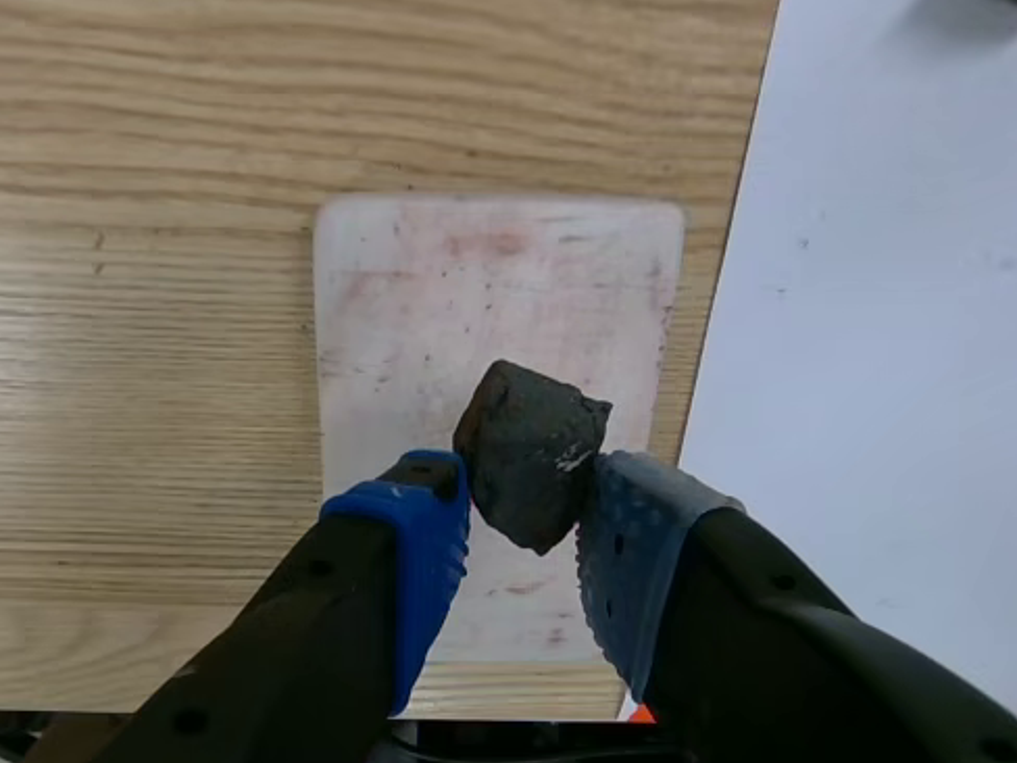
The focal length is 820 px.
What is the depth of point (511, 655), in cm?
17.8
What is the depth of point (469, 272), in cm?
13.5
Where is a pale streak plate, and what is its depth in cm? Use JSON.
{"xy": [492, 349], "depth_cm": 14.2}
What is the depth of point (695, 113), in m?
0.14
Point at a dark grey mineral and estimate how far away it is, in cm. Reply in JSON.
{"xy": [532, 451], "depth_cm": 13.2}
